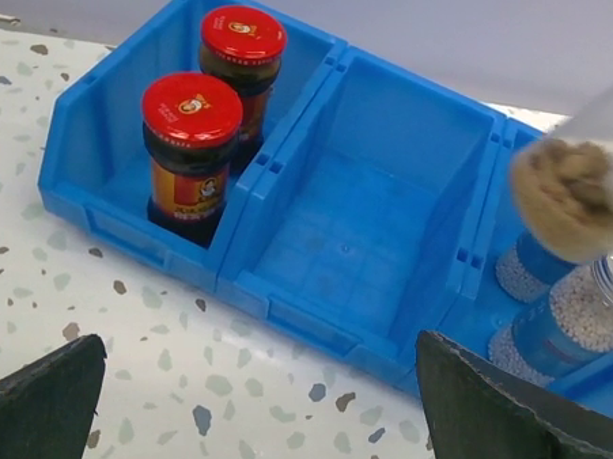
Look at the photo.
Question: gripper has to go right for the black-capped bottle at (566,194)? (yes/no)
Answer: yes

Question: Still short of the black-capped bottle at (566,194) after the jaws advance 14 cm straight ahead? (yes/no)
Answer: no

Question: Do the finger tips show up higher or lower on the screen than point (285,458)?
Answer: higher

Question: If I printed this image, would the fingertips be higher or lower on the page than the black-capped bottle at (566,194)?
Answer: lower

